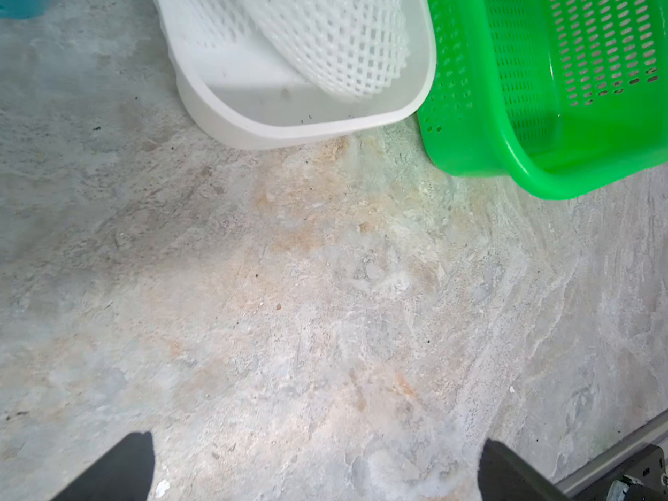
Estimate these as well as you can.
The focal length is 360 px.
Q: For this image, determine the depth of the point at (x=470, y=331).
A: Approximately 0.322 meters.
Q: What is the distance between the camera and the point at (x=91, y=429)?
A: 0.186 meters or so.
Q: How much distance lies between the point at (x=298, y=412) and the point at (x=91, y=429), point to point?
A: About 0.119 meters apart.
Q: What's the camera's distance to the point at (x=615, y=365)?
A: Somewhere near 0.432 meters.
Q: Which is the more faraway one, the point at (x=143, y=232) or the point at (x=327, y=266)?
A: The point at (x=327, y=266) is the more distant one.
Q: Estimate the camera's range to the point at (x=124, y=367).
A: The camera is 0.195 meters from the point at (x=124, y=367).
Q: What distance separates the point at (x=298, y=412) from the camera?
A: The camera is 0.242 meters from the point at (x=298, y=412).
